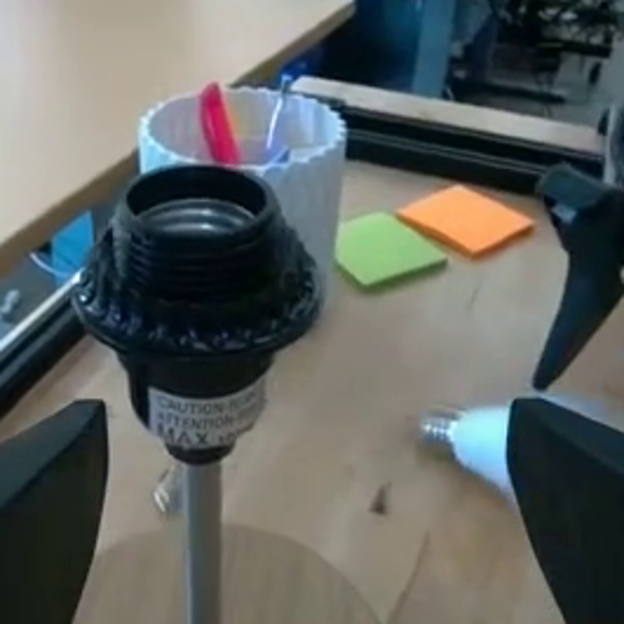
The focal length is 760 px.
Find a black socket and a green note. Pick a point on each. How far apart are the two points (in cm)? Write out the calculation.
Black socket: at (193, 294), depth ≈ 14.5 cm
Green note: at (388, 252), depth ≈ 55.1 cm
Gap in the image plane ≈ 11.7 cm
Depth gap = 55.1 - 14.5 = 40.6 cm
Distance = sqrt(gap in the image plane^2 + depth gap^2) = sqrt(11.7^2 + 40.6^2) = 42.3 cm
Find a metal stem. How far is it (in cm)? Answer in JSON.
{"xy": [200, 475], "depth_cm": 19.4}
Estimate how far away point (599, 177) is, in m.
0.635
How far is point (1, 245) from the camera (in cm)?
59.8
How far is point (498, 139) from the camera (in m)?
0.688
